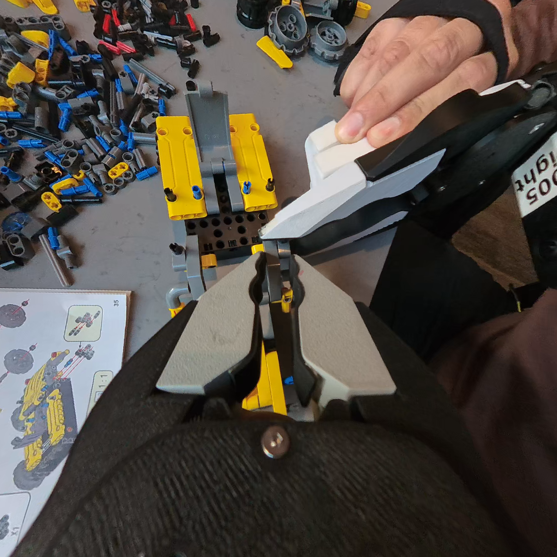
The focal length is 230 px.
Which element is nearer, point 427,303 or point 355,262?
point 355,262

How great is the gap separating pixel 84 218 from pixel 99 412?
0.164 meters

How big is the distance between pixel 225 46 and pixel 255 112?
0.073 meters

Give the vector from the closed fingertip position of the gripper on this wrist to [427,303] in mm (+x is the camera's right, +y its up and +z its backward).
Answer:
(200, -48, -162)

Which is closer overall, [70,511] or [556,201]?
[70,511]

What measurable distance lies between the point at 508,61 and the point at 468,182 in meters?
0.061

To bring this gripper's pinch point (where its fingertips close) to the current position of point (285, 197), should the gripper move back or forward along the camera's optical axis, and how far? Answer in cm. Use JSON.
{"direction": "forward", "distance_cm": 4.7}

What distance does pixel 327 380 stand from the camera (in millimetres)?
66

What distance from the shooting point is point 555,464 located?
0.569ft

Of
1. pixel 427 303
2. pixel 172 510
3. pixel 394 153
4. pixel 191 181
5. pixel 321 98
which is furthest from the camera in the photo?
pixel 427 303

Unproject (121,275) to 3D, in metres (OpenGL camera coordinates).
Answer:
(-0.111, 0.002, -0.166)

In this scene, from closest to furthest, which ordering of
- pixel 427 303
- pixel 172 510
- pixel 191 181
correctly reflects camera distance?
pixel 172 510 < pixel 191 181 < pixel 427 303

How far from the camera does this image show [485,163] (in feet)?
0.439

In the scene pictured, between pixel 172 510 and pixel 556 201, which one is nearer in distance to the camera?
pixel 172 510

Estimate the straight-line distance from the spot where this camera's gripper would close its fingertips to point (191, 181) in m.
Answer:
0.075

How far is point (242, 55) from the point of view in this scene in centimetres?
22.0

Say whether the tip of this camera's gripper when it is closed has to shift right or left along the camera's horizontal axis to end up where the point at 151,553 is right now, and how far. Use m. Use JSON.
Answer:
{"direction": "left", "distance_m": 0.020}

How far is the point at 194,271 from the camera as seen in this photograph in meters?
0.137

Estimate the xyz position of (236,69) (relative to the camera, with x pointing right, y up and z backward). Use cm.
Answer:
(-3.9, 19.3, -21.6)

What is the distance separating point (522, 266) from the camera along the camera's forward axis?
3.669 feet

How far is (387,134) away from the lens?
0.407ft

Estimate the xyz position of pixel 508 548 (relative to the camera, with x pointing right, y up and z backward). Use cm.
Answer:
(3.9, -4.5, -3.9)

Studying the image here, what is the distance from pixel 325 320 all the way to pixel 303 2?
0.332 m

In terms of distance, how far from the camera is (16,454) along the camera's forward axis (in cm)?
13.2

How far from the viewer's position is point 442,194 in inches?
5.98

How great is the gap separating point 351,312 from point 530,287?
51.2 cm

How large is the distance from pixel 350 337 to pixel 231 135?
16.0 cm
